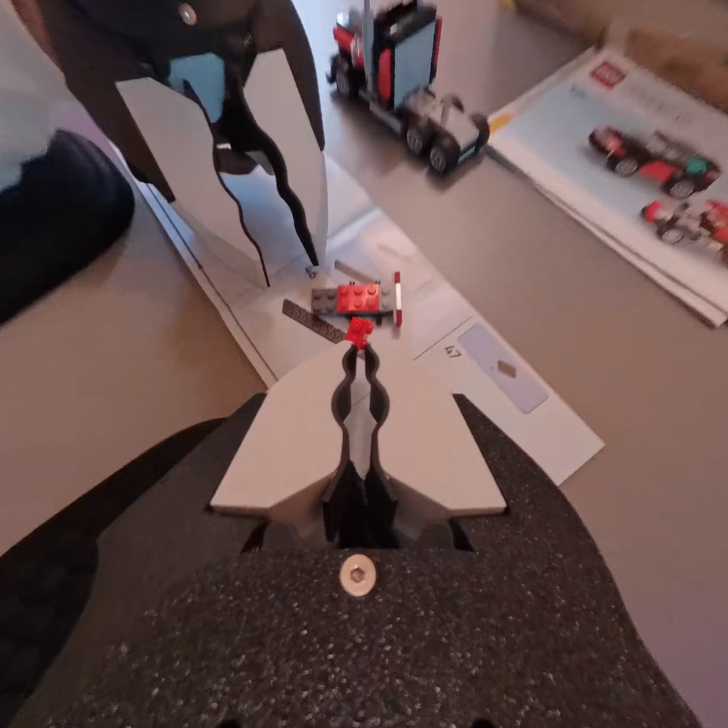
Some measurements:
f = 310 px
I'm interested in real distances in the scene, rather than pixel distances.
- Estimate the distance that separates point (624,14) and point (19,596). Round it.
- 49 cm
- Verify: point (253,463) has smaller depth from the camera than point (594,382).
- Yes
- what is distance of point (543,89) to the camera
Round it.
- 23 cm
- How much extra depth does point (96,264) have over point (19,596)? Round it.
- 8 cm
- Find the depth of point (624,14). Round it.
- 21 cm
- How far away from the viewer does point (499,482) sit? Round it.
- 7 cm
